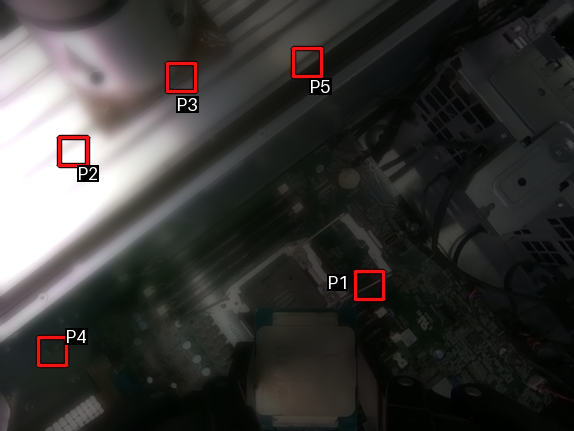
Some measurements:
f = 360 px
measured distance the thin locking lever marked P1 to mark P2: 32 cm
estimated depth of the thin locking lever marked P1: 32 cm
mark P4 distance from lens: 24 cm
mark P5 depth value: 36 cm
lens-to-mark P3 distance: 35 cm
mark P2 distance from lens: 36 cm
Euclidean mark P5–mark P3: 13 cm
